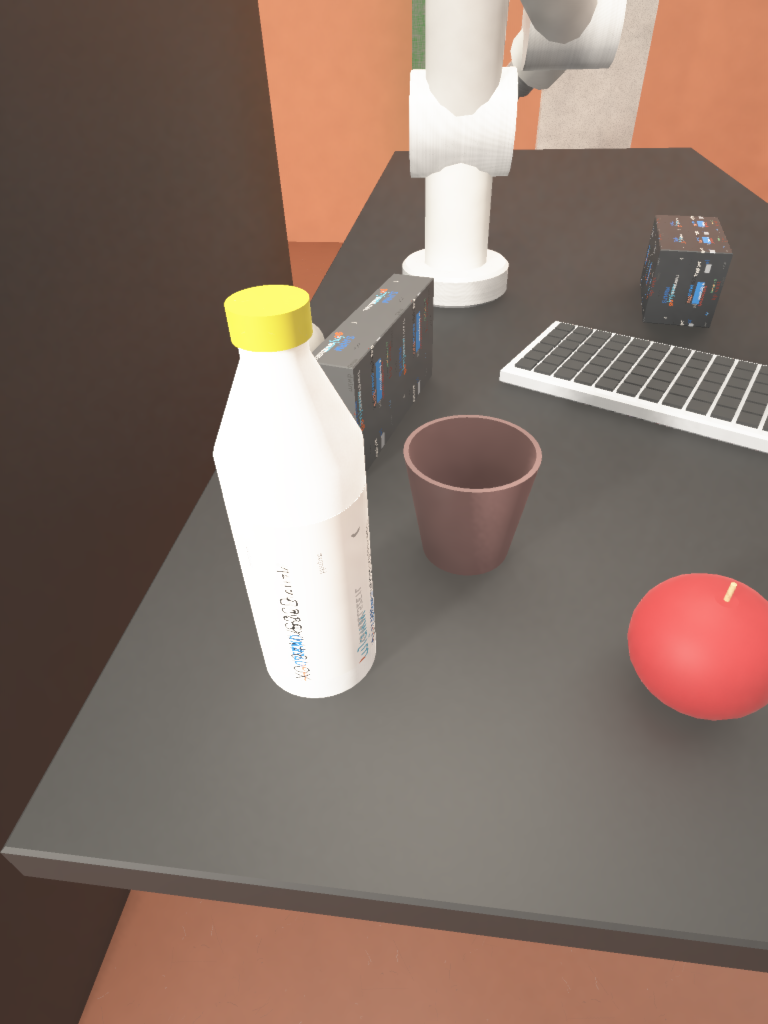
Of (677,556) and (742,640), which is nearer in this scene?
(742,640)

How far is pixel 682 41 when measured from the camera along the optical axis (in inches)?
111.61

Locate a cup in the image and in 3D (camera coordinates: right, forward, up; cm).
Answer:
(470, 462), at (5.7, 40.5, 3.3)

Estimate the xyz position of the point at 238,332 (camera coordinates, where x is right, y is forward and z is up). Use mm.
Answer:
(-51, 215, 63)

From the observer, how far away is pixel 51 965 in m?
0.79

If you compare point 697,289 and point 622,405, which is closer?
point 622,405

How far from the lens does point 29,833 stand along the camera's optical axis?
0.898 ft

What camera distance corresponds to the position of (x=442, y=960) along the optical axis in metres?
0.91

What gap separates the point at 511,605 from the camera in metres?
0.37

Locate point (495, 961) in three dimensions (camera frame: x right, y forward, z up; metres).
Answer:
(0.164, 0.904, -0.661)

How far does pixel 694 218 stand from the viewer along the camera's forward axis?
704mm

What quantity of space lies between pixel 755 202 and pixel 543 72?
1.615ft

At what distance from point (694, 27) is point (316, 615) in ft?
12.05

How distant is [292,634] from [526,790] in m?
0.13

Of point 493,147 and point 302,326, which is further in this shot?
point 493,147

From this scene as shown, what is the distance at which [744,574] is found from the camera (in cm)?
38.1

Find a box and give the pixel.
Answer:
(382,357)

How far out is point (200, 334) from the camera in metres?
1.14

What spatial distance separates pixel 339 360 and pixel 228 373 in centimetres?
93.9
